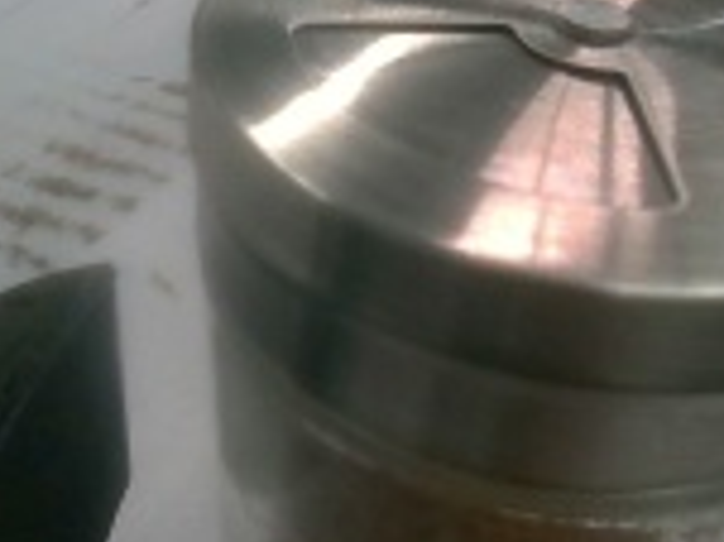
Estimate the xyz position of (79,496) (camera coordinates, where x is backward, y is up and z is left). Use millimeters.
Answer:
(-88, -19, 24)

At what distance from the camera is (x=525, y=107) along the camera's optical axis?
56 mm

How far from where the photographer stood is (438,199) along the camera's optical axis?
5.0 centimetres

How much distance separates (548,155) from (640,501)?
0.063 feet

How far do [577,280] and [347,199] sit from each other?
0.037 feet

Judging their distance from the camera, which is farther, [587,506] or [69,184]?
[69,184]

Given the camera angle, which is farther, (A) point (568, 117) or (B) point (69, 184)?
(B) point (69, 184)

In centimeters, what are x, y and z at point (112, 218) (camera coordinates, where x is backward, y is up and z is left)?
(-20.6, 1.0, 4.9)

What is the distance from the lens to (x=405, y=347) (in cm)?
5.1

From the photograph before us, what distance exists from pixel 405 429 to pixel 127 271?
148 millimetres

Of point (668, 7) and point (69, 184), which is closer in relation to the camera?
point (668, 7)

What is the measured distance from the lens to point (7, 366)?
7.9 cm

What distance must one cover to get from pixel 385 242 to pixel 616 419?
14mm

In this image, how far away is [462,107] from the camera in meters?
0.056

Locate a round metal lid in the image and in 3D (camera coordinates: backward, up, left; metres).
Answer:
(592, 117), at (-0.056, 0.008, -0.012)

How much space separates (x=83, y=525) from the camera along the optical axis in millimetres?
90

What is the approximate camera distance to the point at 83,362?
89 mm

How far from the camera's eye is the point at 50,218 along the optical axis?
20.5 centimetres
